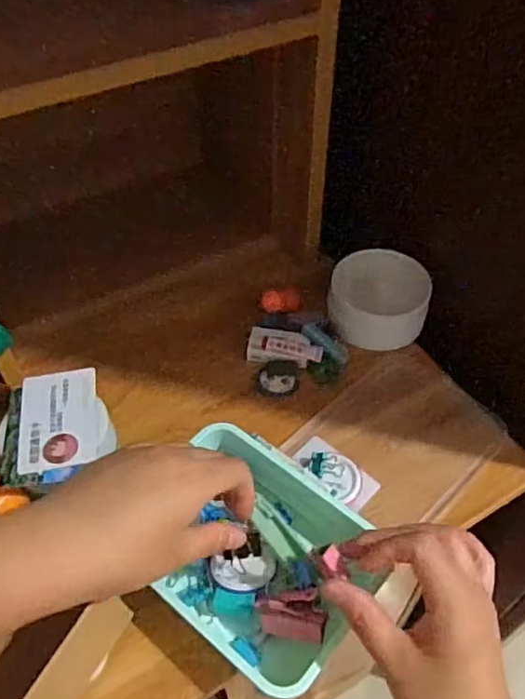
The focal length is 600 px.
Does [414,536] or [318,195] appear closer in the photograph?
[414,536]

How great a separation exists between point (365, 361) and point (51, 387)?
271 millimetres

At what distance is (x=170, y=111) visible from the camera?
1.928ft

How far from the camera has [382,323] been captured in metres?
0.56

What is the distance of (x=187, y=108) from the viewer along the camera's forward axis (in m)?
0.58

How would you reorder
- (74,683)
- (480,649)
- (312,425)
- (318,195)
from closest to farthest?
(480,649) → (74,683) → (312,425) → (318,195)

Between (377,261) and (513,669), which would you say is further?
(513,669)

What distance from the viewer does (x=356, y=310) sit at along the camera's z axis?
55.9cm

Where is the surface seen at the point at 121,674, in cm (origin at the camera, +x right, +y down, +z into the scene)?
(-9.2, 21.2, 38.5)

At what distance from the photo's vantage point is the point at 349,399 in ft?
1.73

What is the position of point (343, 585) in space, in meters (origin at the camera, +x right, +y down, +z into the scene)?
(0.046, 0.133, 0.331)

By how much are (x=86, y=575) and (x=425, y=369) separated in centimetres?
35.9

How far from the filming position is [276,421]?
0.52 metres

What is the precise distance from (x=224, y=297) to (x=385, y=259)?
171 mm

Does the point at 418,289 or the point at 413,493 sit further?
the point at 418,289

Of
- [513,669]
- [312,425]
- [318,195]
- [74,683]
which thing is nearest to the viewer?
[74,683]

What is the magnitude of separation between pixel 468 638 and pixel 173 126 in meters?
0.51

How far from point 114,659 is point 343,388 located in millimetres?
280

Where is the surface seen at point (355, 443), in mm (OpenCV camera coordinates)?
(77, 79, 495)

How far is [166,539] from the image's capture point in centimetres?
31.7

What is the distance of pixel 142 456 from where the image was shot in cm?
33.2

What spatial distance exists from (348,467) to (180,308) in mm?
254

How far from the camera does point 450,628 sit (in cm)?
30.0
